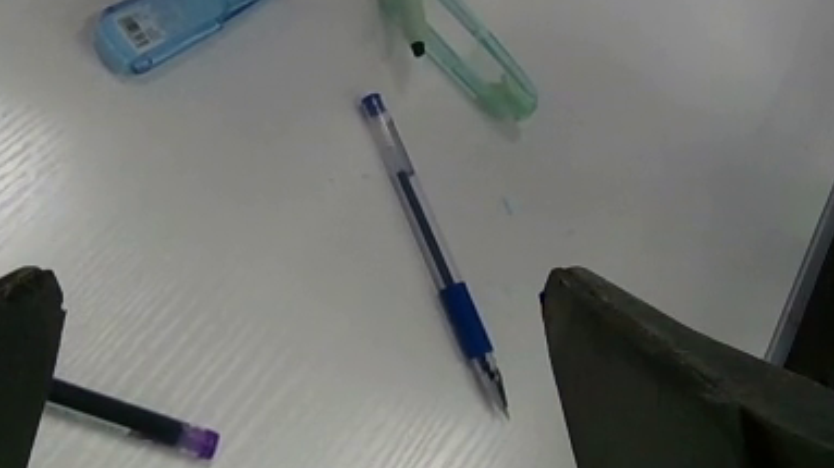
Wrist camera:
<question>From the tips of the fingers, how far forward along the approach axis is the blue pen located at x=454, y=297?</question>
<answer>Roughly 3.7in.</answer>
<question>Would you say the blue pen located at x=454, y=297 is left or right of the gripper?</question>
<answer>I'd say right.</answer>
